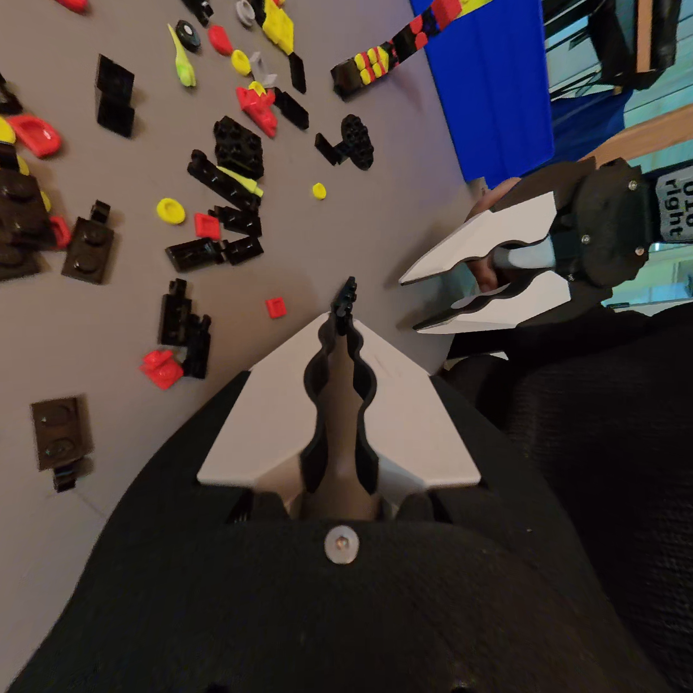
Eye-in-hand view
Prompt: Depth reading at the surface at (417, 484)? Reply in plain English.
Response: Its depth is about 6.4 cm.

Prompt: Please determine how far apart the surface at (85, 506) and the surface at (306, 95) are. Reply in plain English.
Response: Somewhere around 20.2 cm.

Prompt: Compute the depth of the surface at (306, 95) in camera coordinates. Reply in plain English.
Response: The depth is 15.8 cm.

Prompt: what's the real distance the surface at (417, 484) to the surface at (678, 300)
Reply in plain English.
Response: Around 527.0 cm, point to point.

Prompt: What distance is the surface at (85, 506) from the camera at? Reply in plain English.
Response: It's roughly 7.6 cm from the lens.

